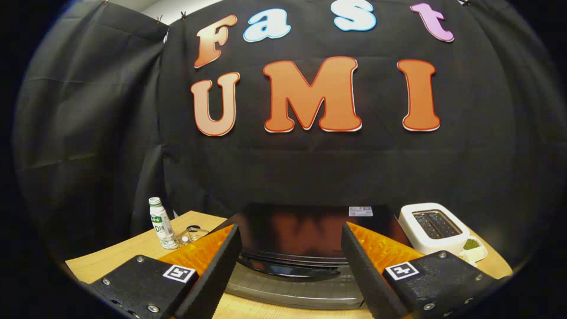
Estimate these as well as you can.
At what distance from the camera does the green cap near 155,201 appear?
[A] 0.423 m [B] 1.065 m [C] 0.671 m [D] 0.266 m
A
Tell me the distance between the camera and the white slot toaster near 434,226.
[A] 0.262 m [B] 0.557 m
A
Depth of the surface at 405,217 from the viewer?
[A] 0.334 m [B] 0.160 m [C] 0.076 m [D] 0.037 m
A
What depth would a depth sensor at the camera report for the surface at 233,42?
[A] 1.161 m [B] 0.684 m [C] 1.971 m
B
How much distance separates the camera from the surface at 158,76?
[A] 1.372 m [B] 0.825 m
B
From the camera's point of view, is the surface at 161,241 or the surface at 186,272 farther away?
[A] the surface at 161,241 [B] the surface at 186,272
A
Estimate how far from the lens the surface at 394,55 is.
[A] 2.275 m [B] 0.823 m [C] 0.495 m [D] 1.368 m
C
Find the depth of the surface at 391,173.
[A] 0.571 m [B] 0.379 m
A
